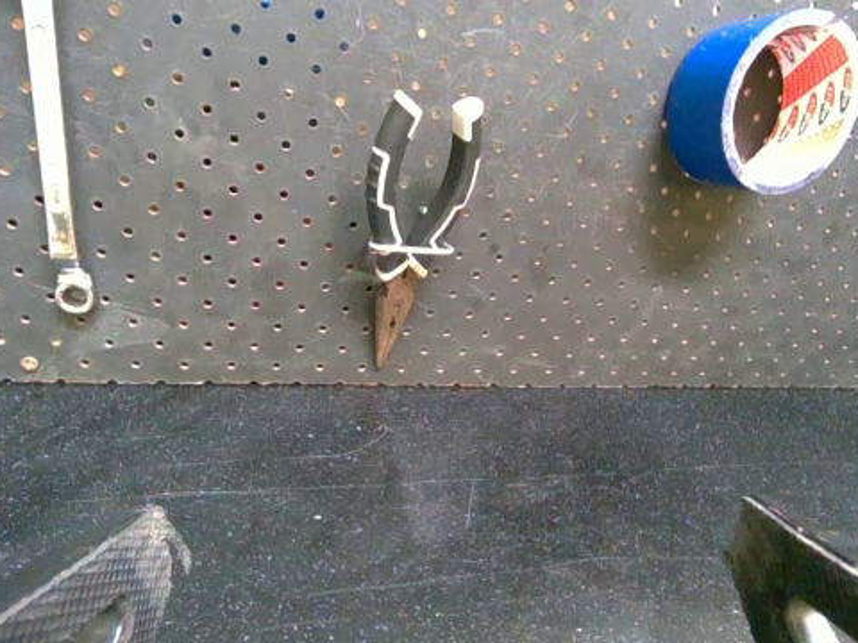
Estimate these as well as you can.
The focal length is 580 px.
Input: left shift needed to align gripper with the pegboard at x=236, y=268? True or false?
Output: True
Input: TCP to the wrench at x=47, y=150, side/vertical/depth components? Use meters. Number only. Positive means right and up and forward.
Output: -0.198, +0.026, +0.199
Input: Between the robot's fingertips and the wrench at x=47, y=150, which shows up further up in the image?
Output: The wrench at x=47, y=150
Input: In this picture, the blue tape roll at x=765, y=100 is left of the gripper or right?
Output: right
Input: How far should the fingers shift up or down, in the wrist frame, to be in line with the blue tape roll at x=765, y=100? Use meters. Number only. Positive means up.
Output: +0.039
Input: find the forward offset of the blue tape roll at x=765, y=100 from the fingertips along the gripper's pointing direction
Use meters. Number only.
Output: 0.308
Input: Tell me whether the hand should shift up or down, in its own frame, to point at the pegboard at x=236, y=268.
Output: down
